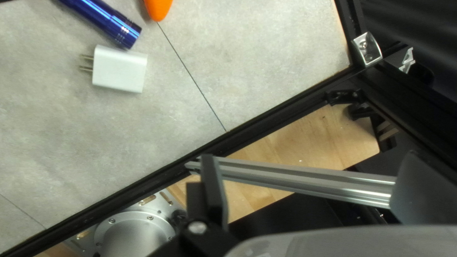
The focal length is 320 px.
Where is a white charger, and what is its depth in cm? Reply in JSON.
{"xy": [119, 65], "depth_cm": 32.2}
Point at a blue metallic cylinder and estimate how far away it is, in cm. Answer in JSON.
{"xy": [91, 10], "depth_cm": 29.9}
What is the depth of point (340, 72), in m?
0.369
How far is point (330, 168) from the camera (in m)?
0.452
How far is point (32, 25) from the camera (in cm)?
32.0
